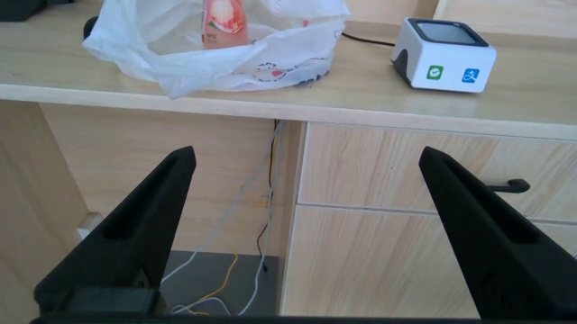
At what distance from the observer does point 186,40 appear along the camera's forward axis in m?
0.43

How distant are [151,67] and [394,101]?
0.26m

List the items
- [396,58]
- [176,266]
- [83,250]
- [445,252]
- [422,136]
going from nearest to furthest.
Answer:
[83,250], [422,136], [396,58], [445,252], [176,266]

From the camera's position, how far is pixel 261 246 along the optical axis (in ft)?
3.86

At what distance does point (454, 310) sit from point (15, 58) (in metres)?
0.83

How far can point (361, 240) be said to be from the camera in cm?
46.0

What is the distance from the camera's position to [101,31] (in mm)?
268

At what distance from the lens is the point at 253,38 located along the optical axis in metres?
0.46

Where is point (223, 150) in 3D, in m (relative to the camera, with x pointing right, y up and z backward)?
(-0.190, 0.053, -0.900)

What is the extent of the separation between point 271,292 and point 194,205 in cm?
43.6

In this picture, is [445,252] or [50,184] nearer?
[445,252]

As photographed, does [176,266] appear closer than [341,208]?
No

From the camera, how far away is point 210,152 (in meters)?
0.91

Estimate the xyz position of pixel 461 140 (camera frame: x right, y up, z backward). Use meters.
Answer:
(0.206, 0.032, -0.340)

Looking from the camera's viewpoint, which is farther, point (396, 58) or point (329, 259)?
point (329, 259)

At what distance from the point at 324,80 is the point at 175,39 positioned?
23.2 cm

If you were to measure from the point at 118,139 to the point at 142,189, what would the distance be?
3.053 ft

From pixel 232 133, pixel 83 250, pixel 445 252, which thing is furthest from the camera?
pixel 232 133

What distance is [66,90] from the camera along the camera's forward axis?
1.031 ft

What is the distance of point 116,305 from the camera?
6.0 centimetres

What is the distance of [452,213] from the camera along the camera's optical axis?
0.339 ft

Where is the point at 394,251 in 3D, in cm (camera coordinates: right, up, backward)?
(17.6, -13.5, -47.1)

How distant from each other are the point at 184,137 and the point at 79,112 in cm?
30.2
